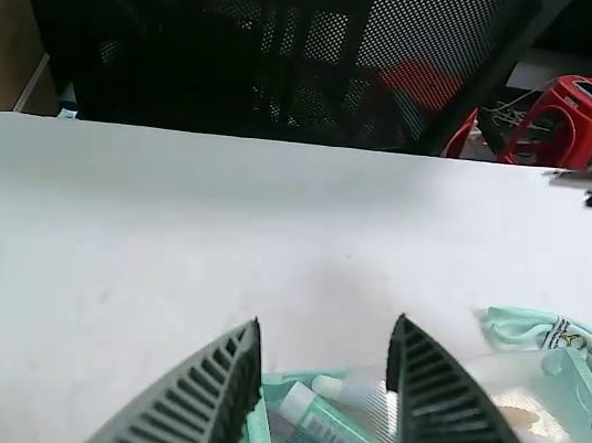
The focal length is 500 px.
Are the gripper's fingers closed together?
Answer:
No, they are apart.
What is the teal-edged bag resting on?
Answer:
The bag is resting on the white surface.
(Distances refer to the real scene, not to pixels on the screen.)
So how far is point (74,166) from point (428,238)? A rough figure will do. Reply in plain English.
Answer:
About 28 cm.
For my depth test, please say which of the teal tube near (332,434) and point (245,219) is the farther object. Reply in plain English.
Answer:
I think point (245,219).
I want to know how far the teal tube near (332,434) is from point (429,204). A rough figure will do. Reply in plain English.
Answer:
About 23 cm apart.
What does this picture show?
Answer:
Two dark ridged gripper fingers are over a white surface with a teal-edged see-through bag holding some items, and a black mesh object and something red are in the background.
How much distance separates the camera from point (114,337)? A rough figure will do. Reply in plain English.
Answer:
Estimated at 28 cm.
